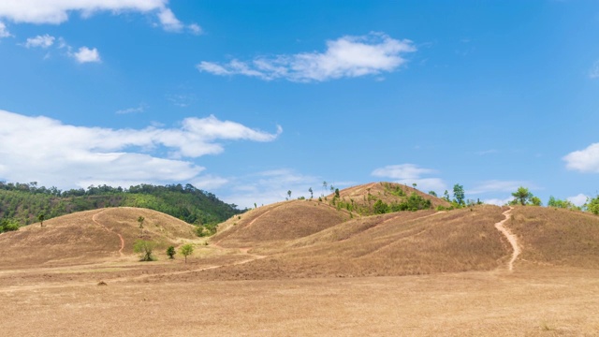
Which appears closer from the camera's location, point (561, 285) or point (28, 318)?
point (28, 318)

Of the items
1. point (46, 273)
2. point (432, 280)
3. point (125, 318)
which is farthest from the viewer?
point (46, 273)

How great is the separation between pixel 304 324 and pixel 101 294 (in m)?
23.7

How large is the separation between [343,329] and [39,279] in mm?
44177

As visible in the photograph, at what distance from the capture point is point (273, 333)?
2350 cm

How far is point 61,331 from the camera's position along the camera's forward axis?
82.6 ft

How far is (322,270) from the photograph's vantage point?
56.1 m

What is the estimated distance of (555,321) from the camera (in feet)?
76.5

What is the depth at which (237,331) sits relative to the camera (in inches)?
957

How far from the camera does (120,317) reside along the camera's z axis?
1144 inches

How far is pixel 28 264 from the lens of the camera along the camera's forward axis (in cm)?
7688

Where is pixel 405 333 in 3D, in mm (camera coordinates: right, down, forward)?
(5845, 9090, 22250)

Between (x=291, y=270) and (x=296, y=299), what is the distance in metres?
21.3

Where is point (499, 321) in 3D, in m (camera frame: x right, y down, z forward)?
(11.91, 9.12, 24.11)

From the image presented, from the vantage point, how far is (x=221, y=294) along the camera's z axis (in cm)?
3891

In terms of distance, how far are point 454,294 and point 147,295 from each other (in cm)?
2844

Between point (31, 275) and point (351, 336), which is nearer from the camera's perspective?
point (351, 336)

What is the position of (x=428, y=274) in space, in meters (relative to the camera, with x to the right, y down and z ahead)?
(16.66, 13.75, 52.34)

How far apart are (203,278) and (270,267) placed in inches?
442

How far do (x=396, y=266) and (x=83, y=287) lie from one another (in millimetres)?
38493

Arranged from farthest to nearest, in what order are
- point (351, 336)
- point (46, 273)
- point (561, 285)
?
point (46, 273)
point (561, 285)
point (351, 336)

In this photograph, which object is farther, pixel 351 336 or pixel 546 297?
pixel 546 297

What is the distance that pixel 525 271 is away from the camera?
50000 millimetres
